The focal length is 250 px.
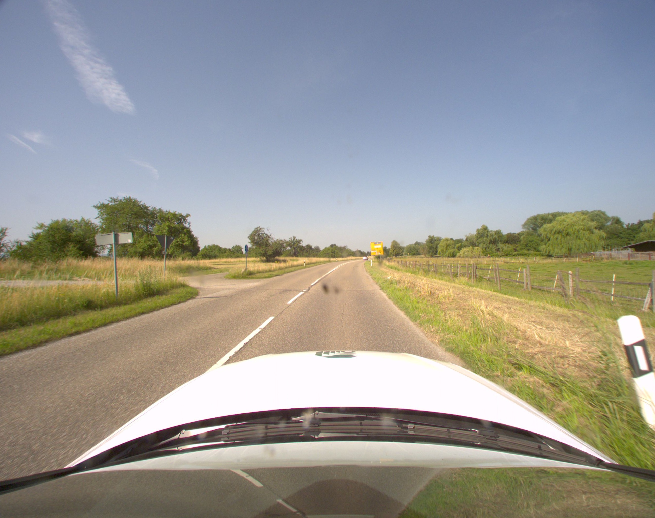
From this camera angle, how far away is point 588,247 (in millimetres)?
69705

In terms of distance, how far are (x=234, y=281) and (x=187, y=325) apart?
11.2m

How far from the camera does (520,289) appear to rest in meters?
15.1

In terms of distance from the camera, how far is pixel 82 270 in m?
19.6

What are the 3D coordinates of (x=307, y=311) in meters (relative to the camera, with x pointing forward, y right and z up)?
(7.01, -0.70, -1.52)

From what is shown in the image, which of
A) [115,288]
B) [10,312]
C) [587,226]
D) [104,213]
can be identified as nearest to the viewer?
[10,312]

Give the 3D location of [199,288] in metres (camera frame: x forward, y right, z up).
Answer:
(12.52, -6.77, -1.57)

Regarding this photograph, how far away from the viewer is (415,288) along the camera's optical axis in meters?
10.4

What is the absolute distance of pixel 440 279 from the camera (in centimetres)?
1906

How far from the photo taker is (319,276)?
787 inches

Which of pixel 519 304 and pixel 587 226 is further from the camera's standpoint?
pixel 587 226

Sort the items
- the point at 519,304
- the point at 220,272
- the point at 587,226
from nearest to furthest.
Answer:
the point at 519,304
the point at 220,272
the point at 587,226

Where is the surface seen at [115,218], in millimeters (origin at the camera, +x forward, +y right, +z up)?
(52259, -46270, 8270)

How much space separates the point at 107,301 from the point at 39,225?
29439 millimetres

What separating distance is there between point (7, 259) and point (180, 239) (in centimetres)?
1512

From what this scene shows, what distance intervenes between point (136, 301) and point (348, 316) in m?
7.10

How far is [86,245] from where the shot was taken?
26460 millimetres

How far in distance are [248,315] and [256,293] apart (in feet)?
14.6

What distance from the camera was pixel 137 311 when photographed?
6716 mm

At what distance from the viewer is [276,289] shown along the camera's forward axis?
1202 cm

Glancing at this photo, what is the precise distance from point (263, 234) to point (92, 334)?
45.5 metres

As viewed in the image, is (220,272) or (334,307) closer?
(334,307)

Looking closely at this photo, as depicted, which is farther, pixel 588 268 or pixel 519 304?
pixel 588 268
